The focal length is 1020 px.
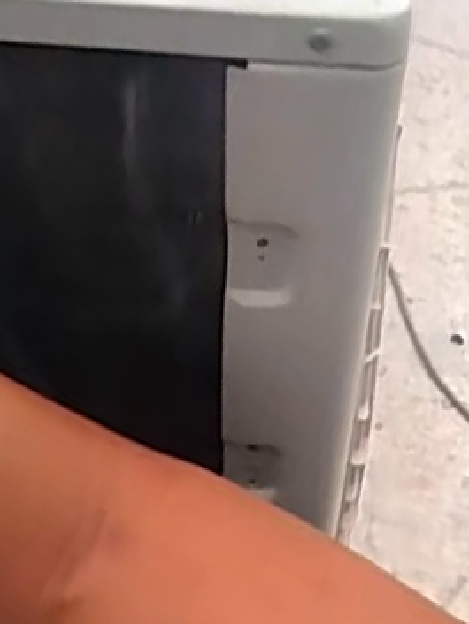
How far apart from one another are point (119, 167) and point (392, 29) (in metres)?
0.127

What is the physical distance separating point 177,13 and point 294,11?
0.131 feet

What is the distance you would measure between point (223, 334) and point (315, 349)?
0.042m

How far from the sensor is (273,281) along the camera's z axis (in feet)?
1.425

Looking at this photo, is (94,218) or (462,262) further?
(462,262)

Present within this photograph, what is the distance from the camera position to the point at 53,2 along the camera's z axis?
34.4cm

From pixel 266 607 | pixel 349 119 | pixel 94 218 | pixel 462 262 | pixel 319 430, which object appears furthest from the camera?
pixel 462 262

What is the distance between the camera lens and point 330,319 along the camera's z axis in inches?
17.50

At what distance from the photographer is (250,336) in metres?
0.458

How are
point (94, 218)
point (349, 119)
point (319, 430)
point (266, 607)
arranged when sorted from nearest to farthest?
point (266, 607) < point (349, 119) < point (94, 218) < point (319, 430)

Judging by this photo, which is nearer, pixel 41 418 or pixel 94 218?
pixel 41 418

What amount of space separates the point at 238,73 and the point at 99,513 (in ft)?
0.519

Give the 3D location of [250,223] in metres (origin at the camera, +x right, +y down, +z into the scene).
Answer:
(0.006, -0.036, 0.416)

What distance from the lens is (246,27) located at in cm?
34.2

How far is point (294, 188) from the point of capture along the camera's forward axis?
0.399 meters

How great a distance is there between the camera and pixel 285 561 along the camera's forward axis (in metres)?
0.338

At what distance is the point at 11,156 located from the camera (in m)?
0.410

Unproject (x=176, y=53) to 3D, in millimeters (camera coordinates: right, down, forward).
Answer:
(-21, -92, 357)

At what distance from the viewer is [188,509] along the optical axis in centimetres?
34.8

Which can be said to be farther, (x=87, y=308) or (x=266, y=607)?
(x=87, y=308)

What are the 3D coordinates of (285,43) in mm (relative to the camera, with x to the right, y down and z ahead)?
(18, -93, 346)

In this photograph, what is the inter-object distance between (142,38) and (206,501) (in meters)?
0.160

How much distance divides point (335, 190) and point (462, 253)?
921 millimetres
